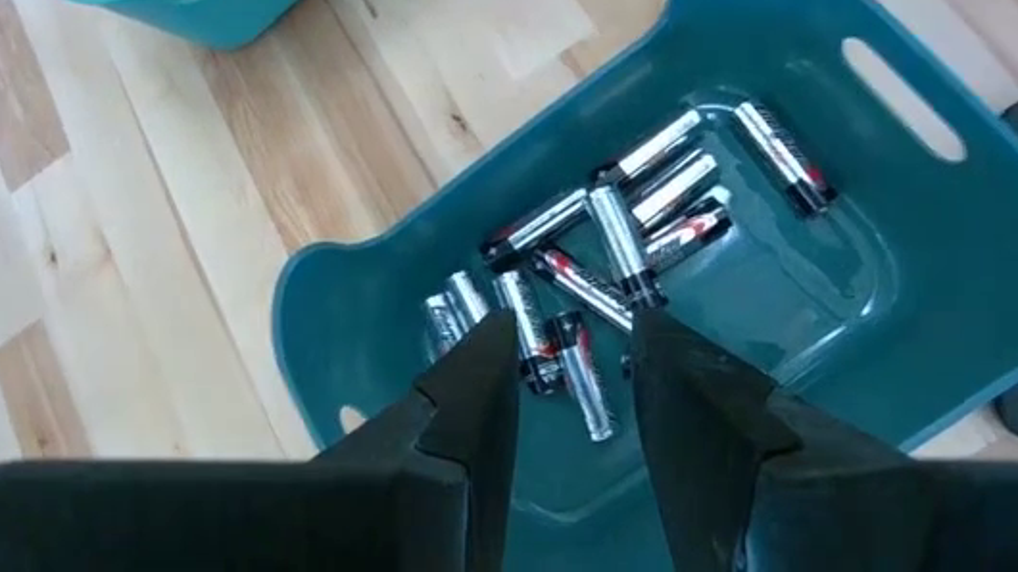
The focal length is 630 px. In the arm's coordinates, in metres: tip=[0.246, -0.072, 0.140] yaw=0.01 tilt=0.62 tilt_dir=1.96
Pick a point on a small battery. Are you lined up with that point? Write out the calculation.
Small battery: at (565, 329)
Going straight down, the gripper lands at: (636, 359)
Gap right in the picture ≈ -0.026 m
Gap up in the picture ≈ 0.011 m
Picture right, in the arm's axes = (cos(yaw), sin(yaw)) = (cos(0.01), sin(0.01)) = (1.000, 0.010)
Picture up, in the arm's axes = (-sin(yaw), cos(yaw)) = (-0.010, 1.000)
Move = gap right * picture right + gap up * picture up = -0.026 * (1.000, 0.010) + 0.011 * (-0.010, 1.000) = (-0.026, 0.011) m
Target = tip + move = (0.246, -0.072) + (-0.026, 0.011) = (0.220, -0.061) m
Length of the move = sqrt((-0.026)^2 + 0.011^2) = 0.028 m
Lined up (within 0.02 m)? 0.028 >= 0.02, so no
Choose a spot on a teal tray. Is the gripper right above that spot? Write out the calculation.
Teal tray: at (901, 302)
Going straight down, the gripper lands at: (636, 359)
Gap right in the picture ≈ 0.093 m
Gap up in the picture ≈ 0.019 m
Picture right, in the arm's axes = (cos(yaw), sin(yaw)) = (cos(0.01), sin(0.01)) = (1.000, 0.010)
Picture up, in the arm's axes = (-sin(yaw), cos(yaw)) = (-0.010, 1.000)
Move = gap right * picture right + gap up * picture up = 0.093 * (1.000, 0.010) + 0.019 * (-0.010, 1.000) = (0.093, 0.020) m
Target = tip + move = (0.246, -0.072) + (0.093, 0.020) = (0.339, -0.052) m
Length of the move = sqrt(0.093^2 + 0.020^2) = 0.095 m
Lined up (within 0.02 m)? 0.095 >= 0.02, so no
